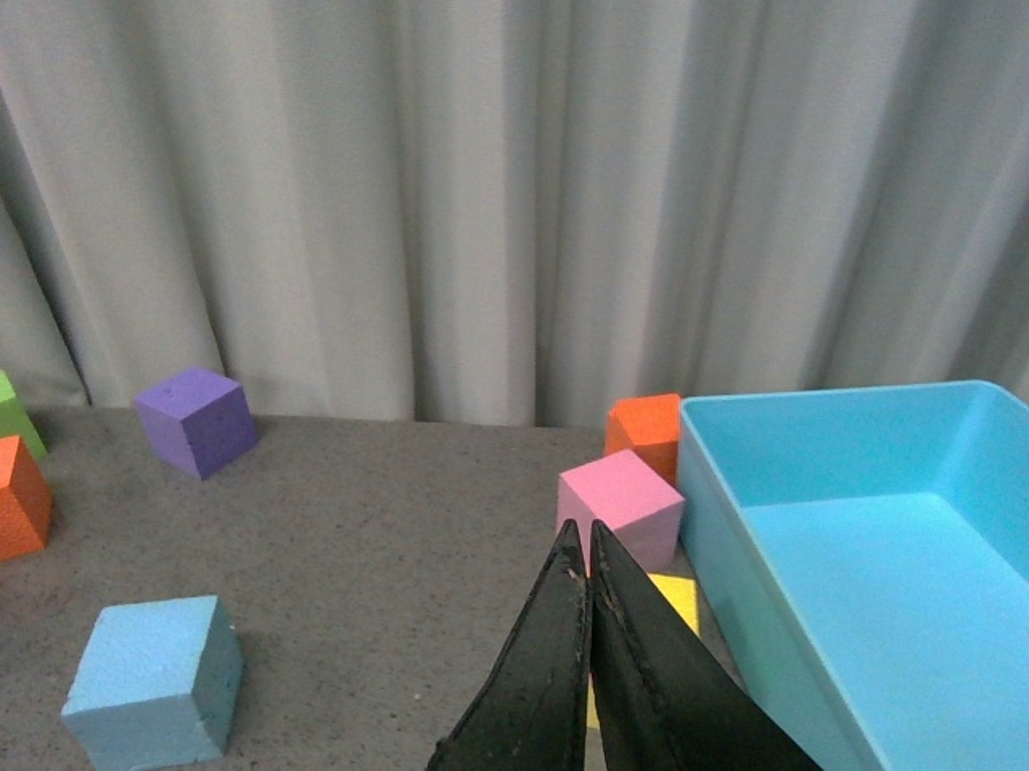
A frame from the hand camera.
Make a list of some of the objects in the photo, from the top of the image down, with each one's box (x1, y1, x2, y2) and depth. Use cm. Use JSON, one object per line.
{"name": "gray curtain", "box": [0, 0, 1029, 424], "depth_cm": 48.6}
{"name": "purple cube", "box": [133, 368, 257, 479], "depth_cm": 49.1}
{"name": "green block", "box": [0, 369, 47, 459], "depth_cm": 50.4}
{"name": "light blue bin", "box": [678, 382, 1029, 771], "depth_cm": 44.4}
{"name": "orange block", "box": [605, 394, 682, 487], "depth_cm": 47.7}
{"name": "orange block", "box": [0, 435, 51, 561], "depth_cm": 43.7}
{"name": "pink cube", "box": [556, 450, 685, 572], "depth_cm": 41.1}
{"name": "yellow block", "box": [587, 573, 699, 729], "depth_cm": 33.9}
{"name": "light blue cube", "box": [61, 596, 243, 771], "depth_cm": 29.4}

